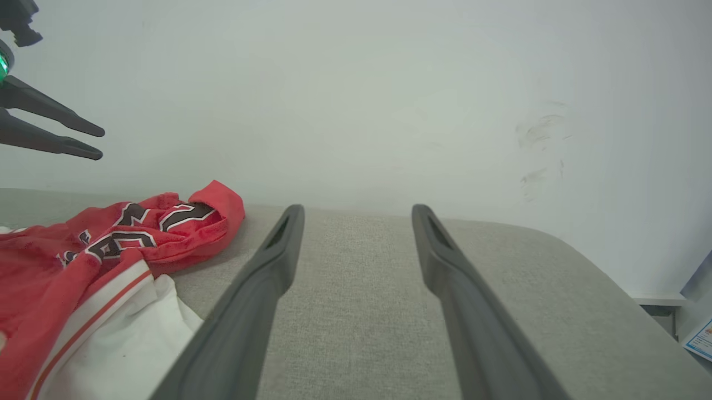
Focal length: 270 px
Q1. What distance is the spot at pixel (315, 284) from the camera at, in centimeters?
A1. 26.1

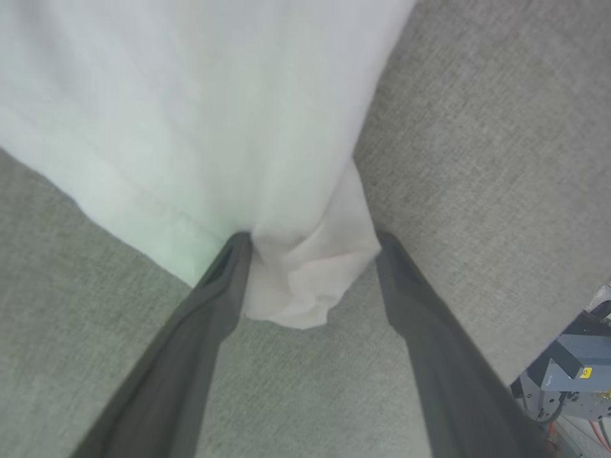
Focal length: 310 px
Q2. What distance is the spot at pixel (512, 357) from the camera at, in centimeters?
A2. 12.3

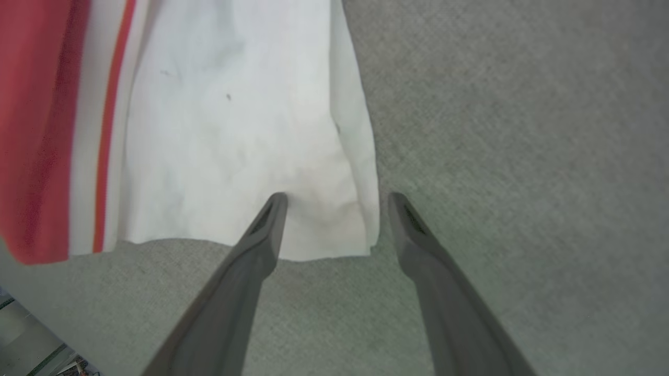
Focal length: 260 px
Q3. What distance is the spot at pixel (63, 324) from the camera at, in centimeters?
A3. 14.9

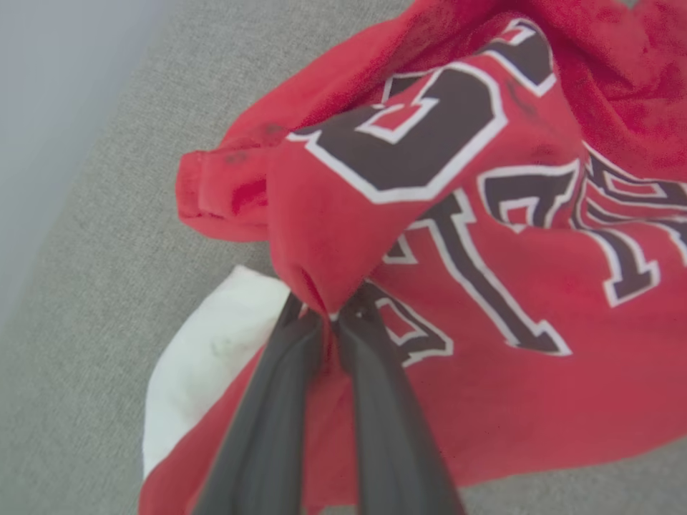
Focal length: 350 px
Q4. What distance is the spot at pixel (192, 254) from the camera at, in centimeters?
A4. 17.3

